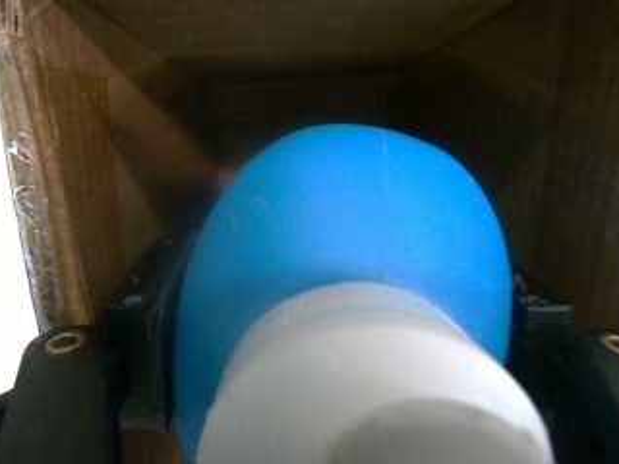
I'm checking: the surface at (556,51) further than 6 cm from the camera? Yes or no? Yes
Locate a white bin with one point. White bin not found
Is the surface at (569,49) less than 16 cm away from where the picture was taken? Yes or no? Yes
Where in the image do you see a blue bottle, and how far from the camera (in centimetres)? (347,261), 7 cm
